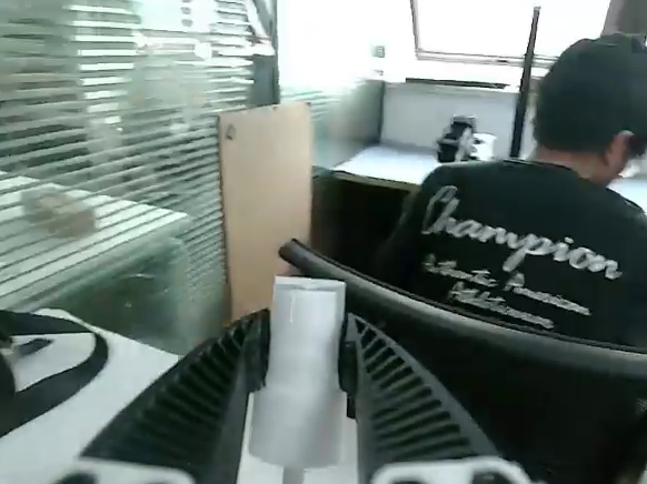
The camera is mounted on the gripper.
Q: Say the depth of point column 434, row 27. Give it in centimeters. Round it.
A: Around 196 centimeters.
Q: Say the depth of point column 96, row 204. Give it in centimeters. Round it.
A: Around 99 centimeters.
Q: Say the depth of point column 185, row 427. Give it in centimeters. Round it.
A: Around 9 centimeters.
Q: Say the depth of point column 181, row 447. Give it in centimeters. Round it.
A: Around 8 centimeters.
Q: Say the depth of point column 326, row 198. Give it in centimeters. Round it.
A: Around 195 centimeters.
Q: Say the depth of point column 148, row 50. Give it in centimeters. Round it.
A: Around 103 centimeters.
